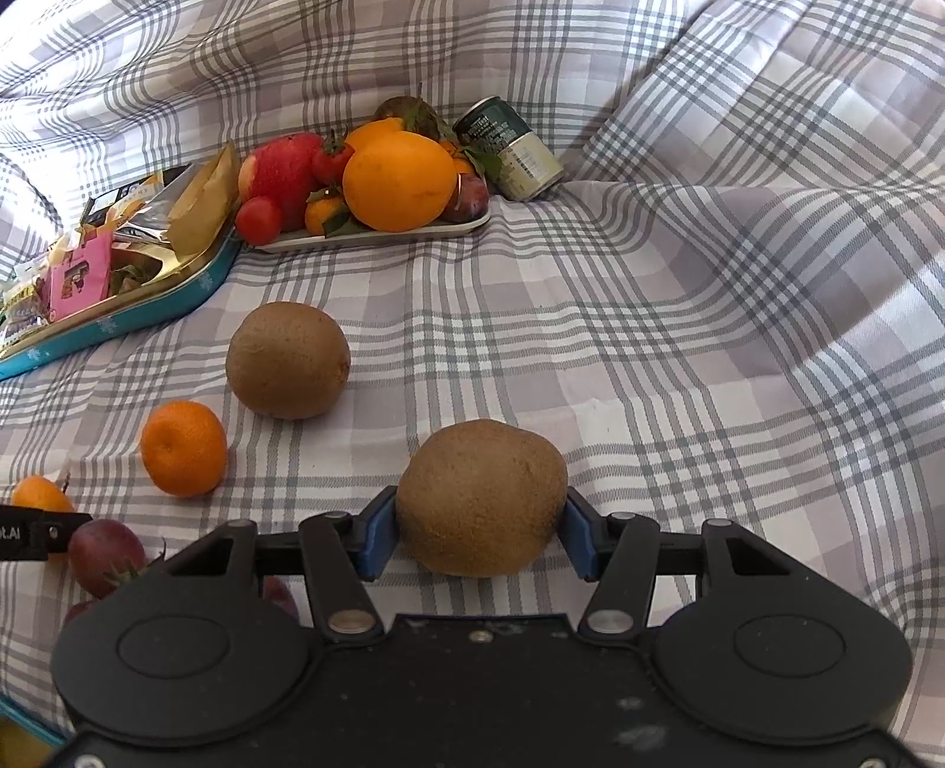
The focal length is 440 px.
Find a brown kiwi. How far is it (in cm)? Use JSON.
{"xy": [480, 494], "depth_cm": 11.3}
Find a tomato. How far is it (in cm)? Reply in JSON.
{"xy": [329, 161], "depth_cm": 25.7}
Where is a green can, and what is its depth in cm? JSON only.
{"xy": [490, 126], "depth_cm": 32.5}
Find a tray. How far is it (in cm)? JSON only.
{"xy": [349, 236], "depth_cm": 27.6}
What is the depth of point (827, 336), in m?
0.163
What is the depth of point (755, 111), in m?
0.195
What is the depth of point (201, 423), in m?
0.158
